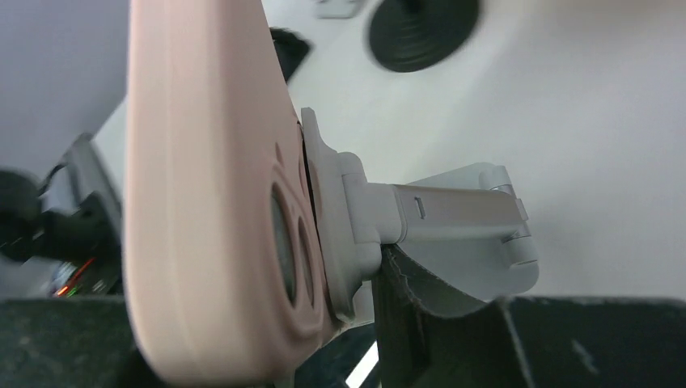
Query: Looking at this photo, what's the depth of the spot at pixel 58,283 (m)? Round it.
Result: around 0.47 metres
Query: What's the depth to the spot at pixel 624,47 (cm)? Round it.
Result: around 24 centimetres
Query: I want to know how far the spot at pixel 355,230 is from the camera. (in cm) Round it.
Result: around 11 centimetres
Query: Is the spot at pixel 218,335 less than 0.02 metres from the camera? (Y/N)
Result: N
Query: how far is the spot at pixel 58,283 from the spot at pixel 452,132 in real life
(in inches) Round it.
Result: around 21 inches
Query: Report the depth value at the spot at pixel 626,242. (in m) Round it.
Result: around 0.20 metres
